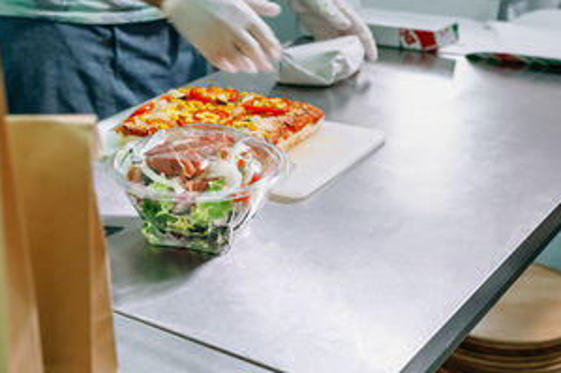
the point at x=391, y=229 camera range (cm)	141
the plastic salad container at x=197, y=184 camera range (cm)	134
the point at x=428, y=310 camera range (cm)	128
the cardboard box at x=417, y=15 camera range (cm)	207
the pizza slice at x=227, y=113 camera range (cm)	165
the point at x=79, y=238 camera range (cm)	107
